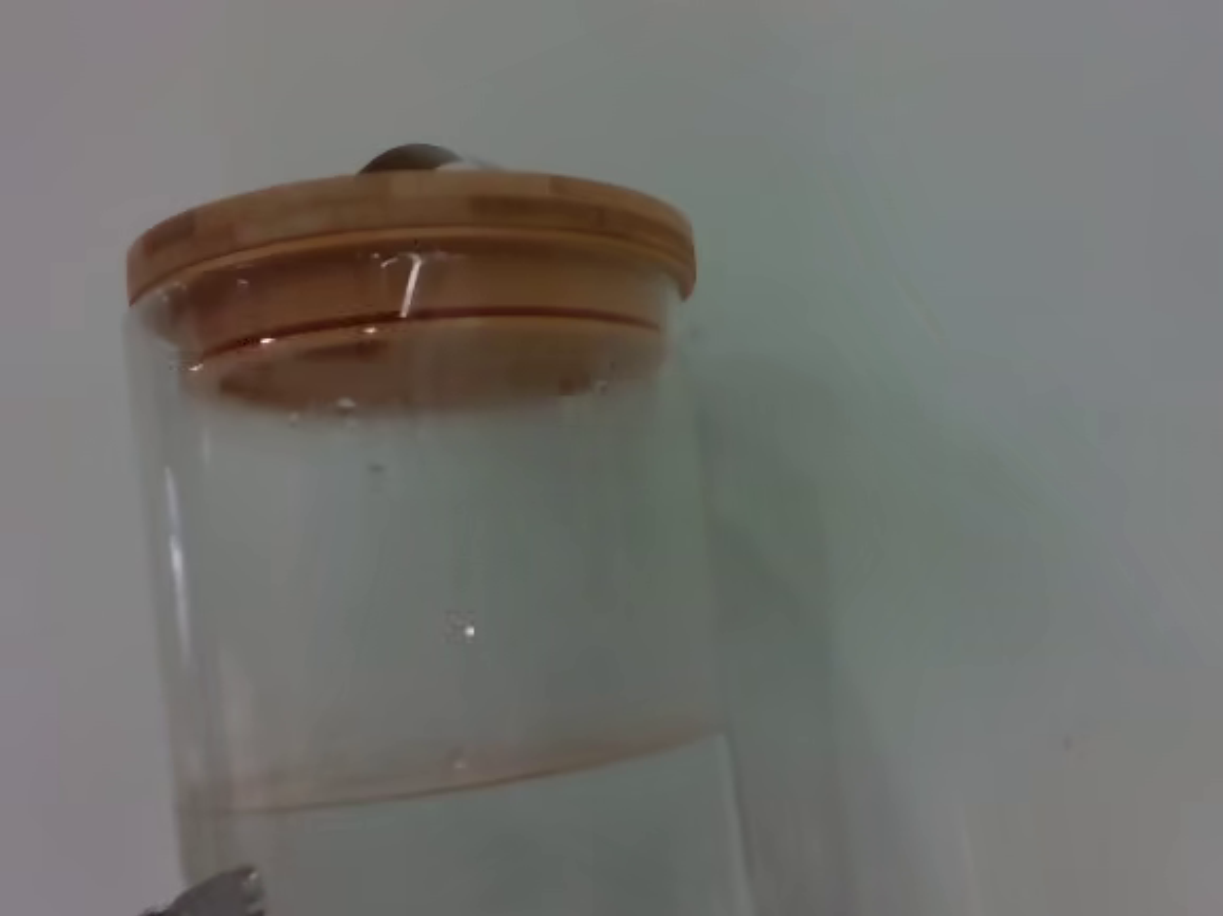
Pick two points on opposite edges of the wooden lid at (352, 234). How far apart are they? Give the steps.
Physical span ≈ 13.6 cm
Edges: (140, 237), (690, 231)
Span in pixels = √((690 − 140)² + (237 − 231)²) = 550 px
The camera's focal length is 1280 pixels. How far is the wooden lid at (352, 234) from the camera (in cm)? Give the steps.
Distance = focal length × physical span / span in pixels = 1280 × 13.6 / 550 = 31.7 cm
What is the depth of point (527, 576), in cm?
30.5
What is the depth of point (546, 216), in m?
0.300
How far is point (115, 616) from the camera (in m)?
0.576
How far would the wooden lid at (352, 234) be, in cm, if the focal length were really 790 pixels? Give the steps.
Distance = focal length × physical span / span in pixels = 790 × 13.6 / 550 = 19.5 cm
